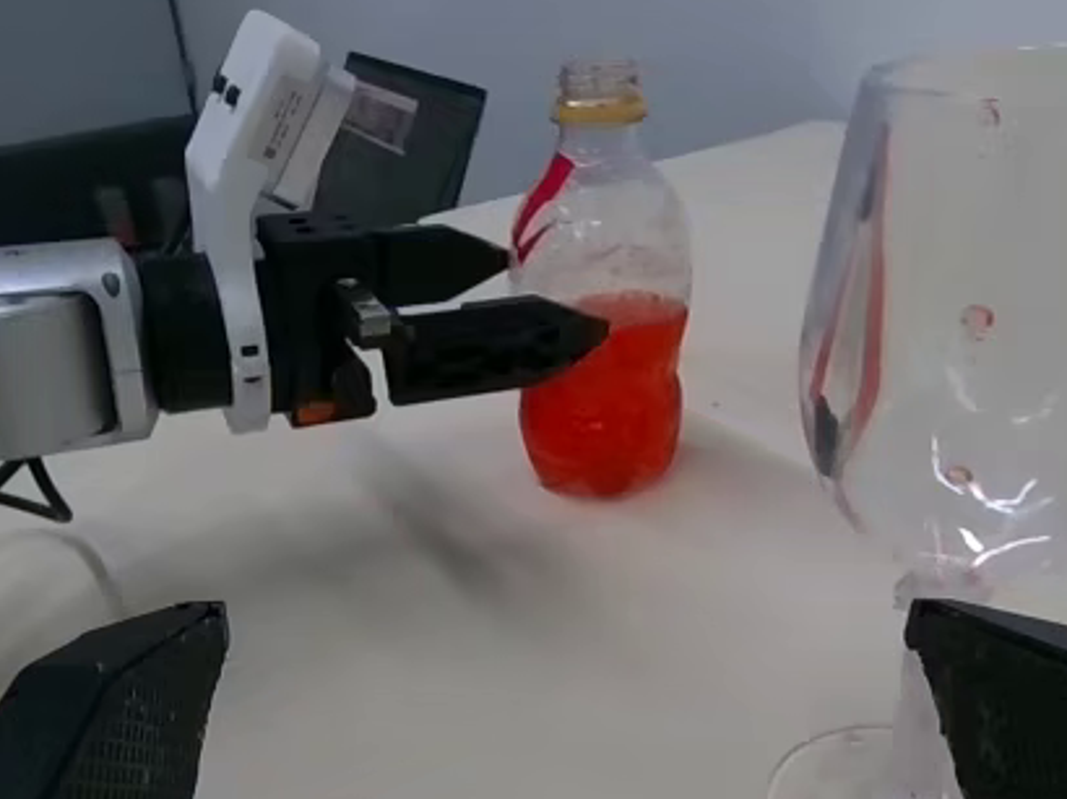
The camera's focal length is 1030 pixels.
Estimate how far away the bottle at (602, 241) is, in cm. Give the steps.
Physical size ≈ 15.5 cm
Endpoints: (602, 61), (602, 495)
Size in pixels = 495 − 61 = 434 px
Distance = focal length × physical size / size in pixels = 1030 × 15.5 / 434 = 36.8 cm
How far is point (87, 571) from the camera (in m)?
0.402
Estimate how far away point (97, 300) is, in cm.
29.6
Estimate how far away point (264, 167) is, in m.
0.298
